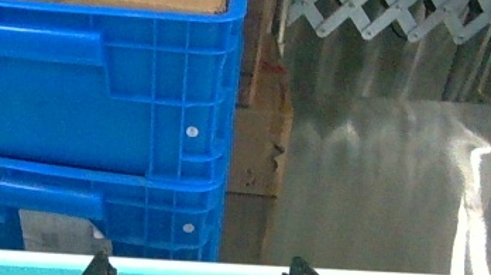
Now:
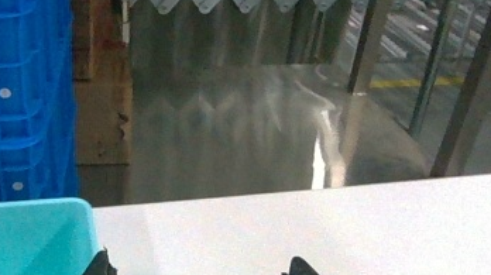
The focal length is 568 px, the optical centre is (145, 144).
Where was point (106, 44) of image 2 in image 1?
[265, 67]
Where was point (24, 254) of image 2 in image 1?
out of view
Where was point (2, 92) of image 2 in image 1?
[189, 130]
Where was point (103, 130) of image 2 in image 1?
[255, 160]
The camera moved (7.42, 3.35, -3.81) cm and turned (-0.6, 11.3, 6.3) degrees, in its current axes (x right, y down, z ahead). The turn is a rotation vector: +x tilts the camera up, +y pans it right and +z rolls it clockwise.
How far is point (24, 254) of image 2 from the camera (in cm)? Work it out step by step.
Same point in image 1: out of view, so can't triangulate
Estimated depth ≈ 40.6 cm
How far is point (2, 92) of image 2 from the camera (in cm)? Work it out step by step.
Same point in image 1: (189, 130)
Lens distortion: small
Corrected for the turn = (189, 130) rotated by (0.6, -11.3, -6.3) degrees = (75, 125)
Shift in x = 75 − 2 = 73 px
Pixels from centre = 75 − 145 = -70 px
Depth = (focal length × move right − pixels from centre × move ahead) / shift = (568 × 7.42 − (-70) × (-3.81)) / 73 = (4214.56 − 266.7) / 73 = 3947.86 / 73 = 54.1 cm
